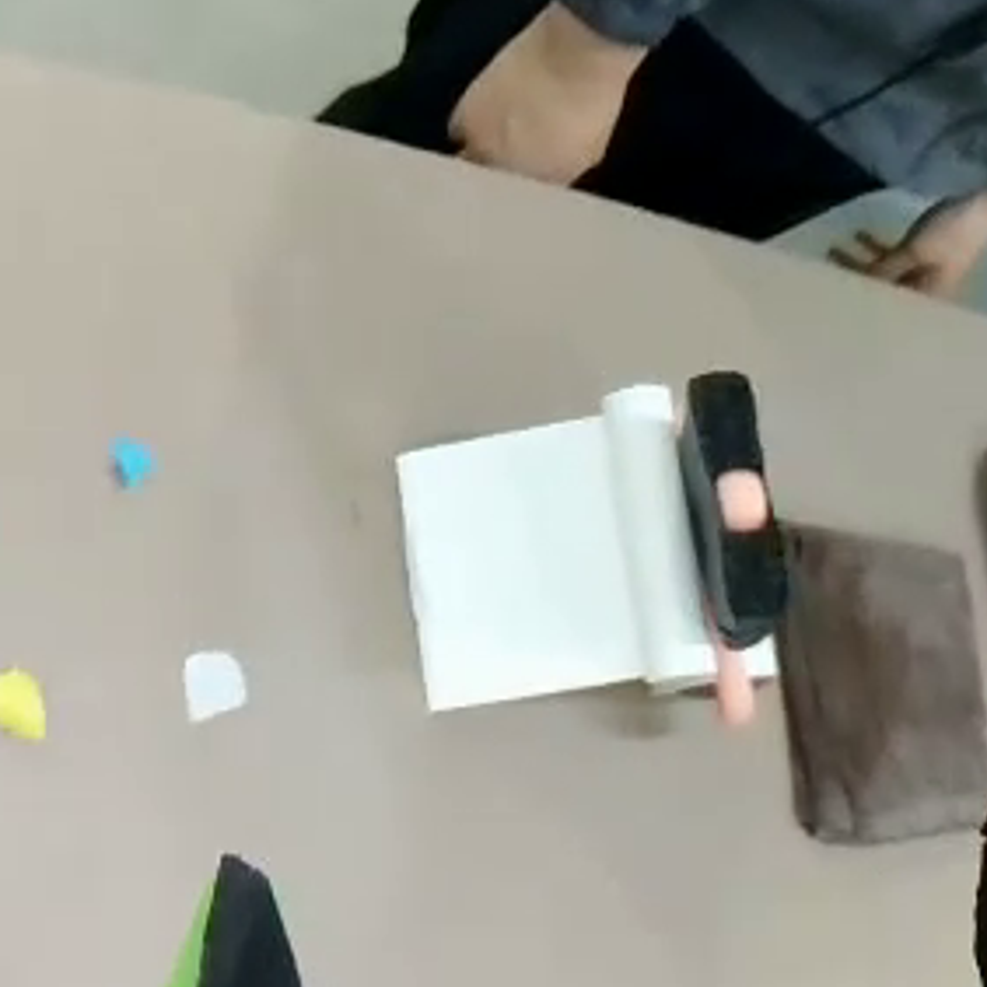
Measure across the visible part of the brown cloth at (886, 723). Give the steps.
Actual span: about 16.3 cm
Endpoints: (864, 535), (900, 837)
Span in pixels = sqrt((900 - 864)^2 + (837 - 535)^2) = 304 px
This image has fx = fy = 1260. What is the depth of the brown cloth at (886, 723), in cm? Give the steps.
Depth = focal length * actual span / span in pixels = 1260 * 16.3 / 304 = 67.6 cm
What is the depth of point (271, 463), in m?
0.454
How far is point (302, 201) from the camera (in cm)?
49.1
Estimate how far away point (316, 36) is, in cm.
169.8
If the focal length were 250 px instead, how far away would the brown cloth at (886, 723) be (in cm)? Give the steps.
Depth = focal length * actual span / span in pixels = 250 * 16.3 / 304 = 13.4 cm
